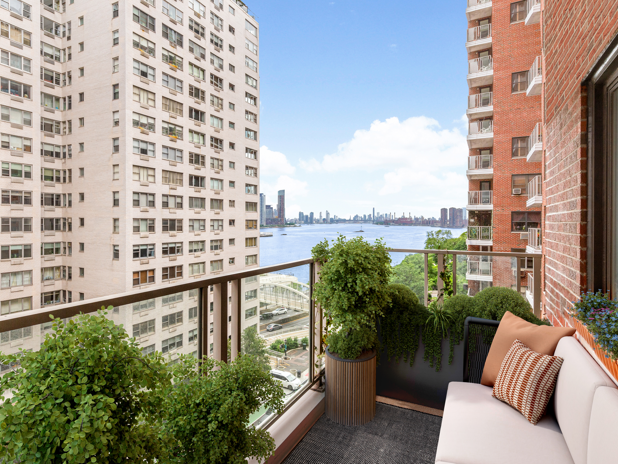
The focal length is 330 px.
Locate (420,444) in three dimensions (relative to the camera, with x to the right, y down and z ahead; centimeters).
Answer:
(68, 130, 207)

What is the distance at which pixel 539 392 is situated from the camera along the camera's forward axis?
1.50 metres

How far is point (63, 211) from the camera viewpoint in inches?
812

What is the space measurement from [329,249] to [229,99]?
27.4 m

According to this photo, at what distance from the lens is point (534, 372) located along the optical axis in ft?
5.05

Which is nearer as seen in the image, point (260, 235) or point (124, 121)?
point (124, 121)

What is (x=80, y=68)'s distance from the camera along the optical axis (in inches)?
775

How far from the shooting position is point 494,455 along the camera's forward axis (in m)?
1.28

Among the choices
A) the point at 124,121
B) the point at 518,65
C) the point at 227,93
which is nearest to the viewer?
the point at 518,65

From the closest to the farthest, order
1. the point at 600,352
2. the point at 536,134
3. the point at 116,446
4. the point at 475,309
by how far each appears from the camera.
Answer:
the point at 116,446
the point at 600,352
the point at 475,309
the point at 536,134

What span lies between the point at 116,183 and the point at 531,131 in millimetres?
21216

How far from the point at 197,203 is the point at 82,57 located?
36.7 ft

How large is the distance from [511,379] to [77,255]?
24899 mm

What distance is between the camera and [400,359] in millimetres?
2481

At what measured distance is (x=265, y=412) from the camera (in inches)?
75.0

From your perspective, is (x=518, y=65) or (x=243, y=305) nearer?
(x=243, y=305)

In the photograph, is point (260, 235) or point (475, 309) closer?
point (475, 309)

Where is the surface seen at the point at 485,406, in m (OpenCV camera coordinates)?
(0.85, 0.85, 1.65)

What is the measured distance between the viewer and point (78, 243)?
20.3m

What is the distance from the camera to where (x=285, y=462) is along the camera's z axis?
1.87 m

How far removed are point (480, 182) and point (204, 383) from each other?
1552cm

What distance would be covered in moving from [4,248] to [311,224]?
57.3ft

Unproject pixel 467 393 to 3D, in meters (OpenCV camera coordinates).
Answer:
(0.83, 0.86, 1.80)
